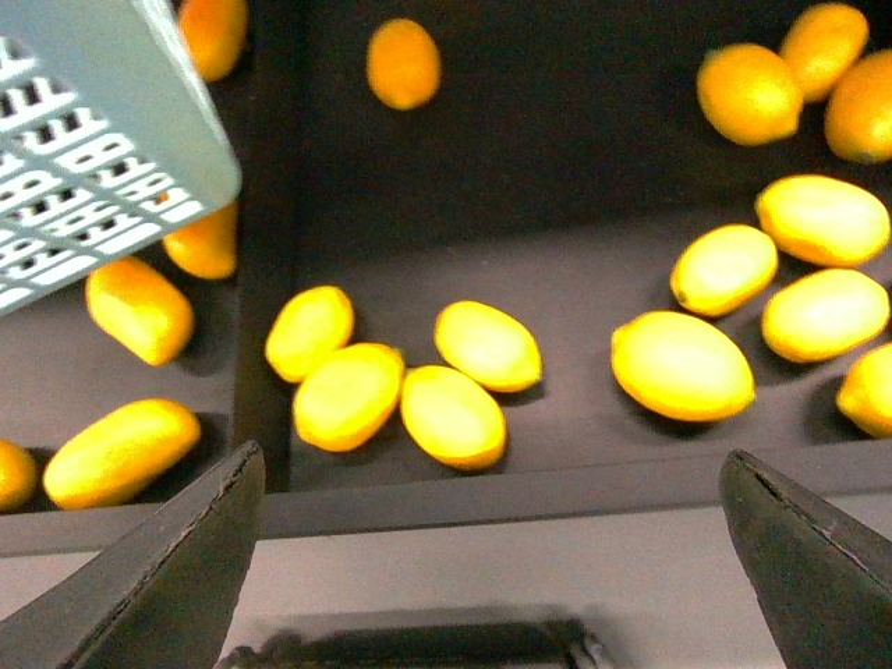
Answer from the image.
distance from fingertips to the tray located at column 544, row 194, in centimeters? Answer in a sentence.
That's about 40.8 centimeters.
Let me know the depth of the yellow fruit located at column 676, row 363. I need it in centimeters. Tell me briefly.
Depth: 34.4 centimeters.
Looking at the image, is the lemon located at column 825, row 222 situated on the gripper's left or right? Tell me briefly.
My answer: right.
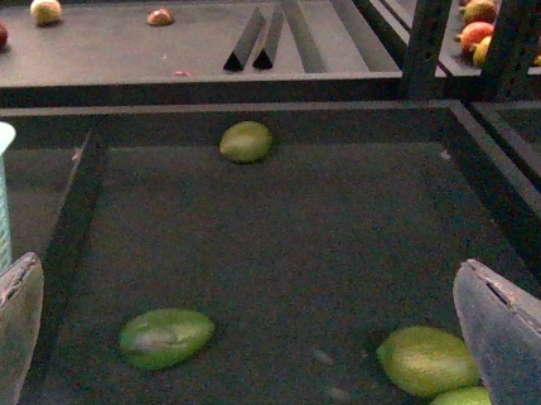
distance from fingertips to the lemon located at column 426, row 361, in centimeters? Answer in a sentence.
That's about 44.0 centimeters.
